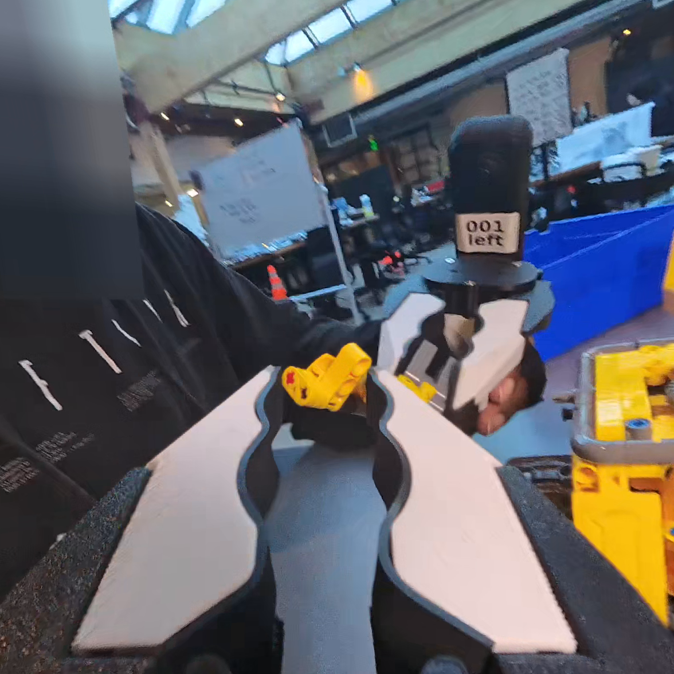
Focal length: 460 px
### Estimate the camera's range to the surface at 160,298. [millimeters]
402

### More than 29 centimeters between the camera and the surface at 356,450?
Yes.

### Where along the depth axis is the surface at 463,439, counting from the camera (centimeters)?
10.0

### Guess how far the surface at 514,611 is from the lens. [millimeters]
61

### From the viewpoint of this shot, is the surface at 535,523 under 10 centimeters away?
Yes.

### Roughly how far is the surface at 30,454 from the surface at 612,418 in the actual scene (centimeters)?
26.6

